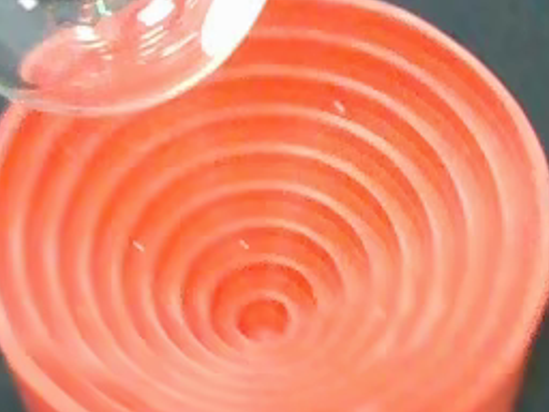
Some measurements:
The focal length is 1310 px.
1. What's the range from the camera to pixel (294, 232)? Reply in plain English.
I'd estimate 24.2 cm.
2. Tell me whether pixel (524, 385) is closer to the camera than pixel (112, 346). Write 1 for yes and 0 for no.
0
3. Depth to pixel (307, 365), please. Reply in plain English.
That's 22.5 cm.
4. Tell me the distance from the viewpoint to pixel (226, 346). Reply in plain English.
Somewhere near 23.5 cm.
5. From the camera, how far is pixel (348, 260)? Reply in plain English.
That's 23.9 cm.
